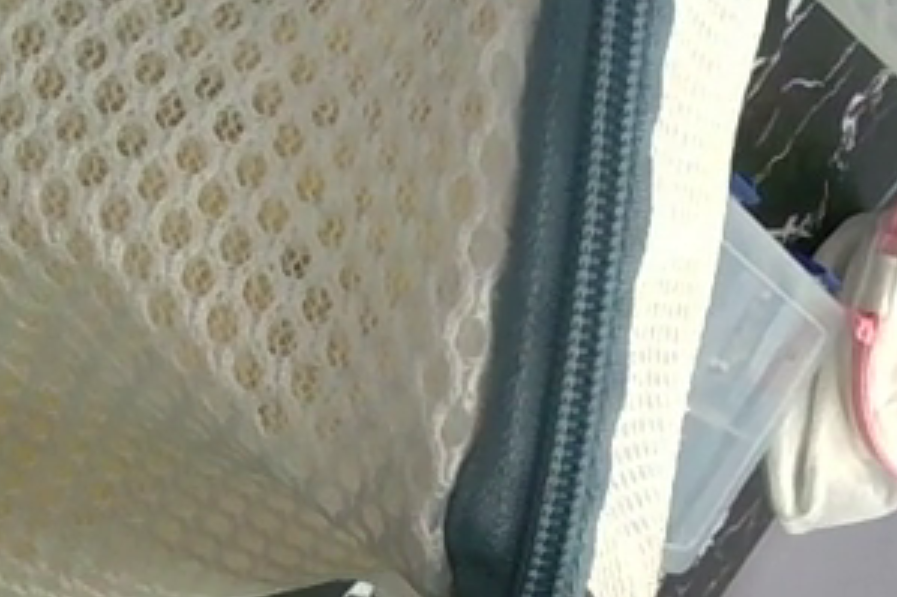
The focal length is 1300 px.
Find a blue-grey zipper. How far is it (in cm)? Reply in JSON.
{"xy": [532, 478], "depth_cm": 10.4}
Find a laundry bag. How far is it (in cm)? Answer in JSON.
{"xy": [28, 118], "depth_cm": 11.5}
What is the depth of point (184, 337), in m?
0.113
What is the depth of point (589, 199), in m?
0.102
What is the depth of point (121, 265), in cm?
11.3
